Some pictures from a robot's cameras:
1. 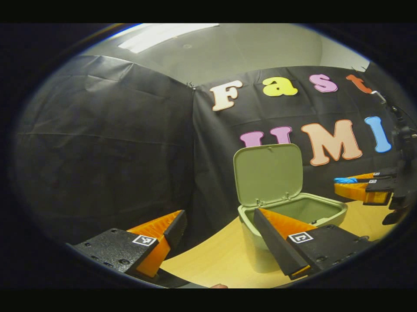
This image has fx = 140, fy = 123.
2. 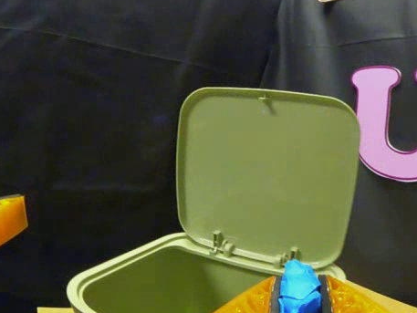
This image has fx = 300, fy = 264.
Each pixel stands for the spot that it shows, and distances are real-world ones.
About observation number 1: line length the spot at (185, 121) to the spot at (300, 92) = 838 mm
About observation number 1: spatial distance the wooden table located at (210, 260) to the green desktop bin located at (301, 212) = 319 mm
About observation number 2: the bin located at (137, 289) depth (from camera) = 262 mm
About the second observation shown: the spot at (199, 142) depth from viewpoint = 299 mm
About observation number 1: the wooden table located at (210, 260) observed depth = 301 mm
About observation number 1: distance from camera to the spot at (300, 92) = 643 mm
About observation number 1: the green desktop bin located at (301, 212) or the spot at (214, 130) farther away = the spot at (214, 130)
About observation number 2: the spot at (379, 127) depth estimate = 608 mm
